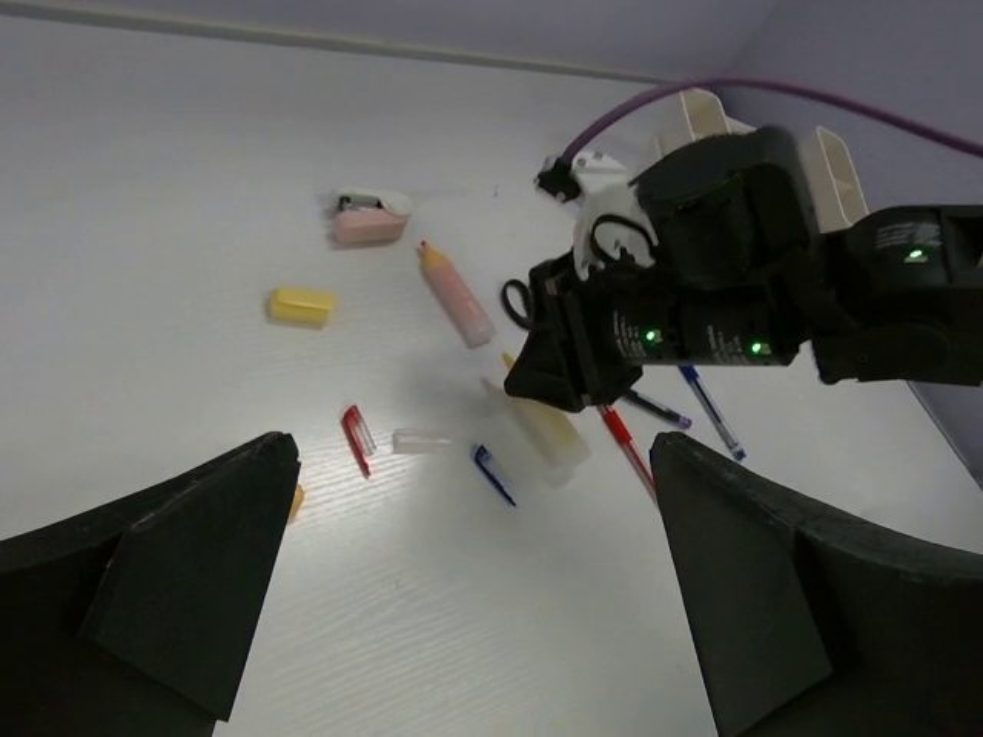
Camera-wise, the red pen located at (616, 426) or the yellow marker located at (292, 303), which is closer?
the yellow marker
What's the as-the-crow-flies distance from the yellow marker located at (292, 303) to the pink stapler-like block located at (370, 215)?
10.5 centimetres
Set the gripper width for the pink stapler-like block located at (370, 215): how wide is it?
6.0 centimetres
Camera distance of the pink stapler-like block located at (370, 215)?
47.4 centimetres
